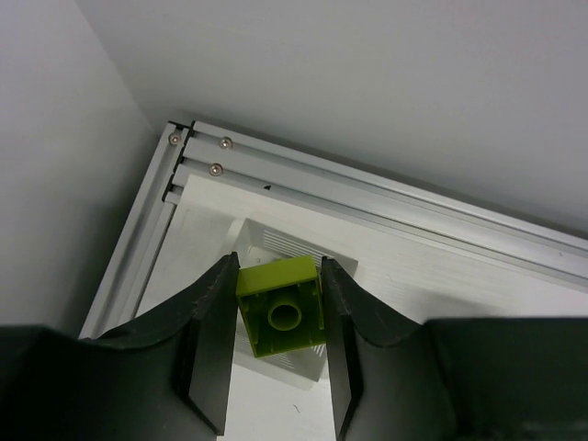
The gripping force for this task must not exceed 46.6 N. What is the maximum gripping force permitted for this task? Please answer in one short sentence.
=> The maximum permitted gripping force is 46.6 N.
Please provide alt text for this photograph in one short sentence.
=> Two black gripper fingers hold a yellow-green block above a white container.
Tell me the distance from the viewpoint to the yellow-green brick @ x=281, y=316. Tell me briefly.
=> 141 mm or so.
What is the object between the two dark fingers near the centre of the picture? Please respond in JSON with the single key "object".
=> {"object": "yellow-green block"}
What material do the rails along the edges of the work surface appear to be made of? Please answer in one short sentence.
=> The rails appear to be made of metal, probably aluminium.
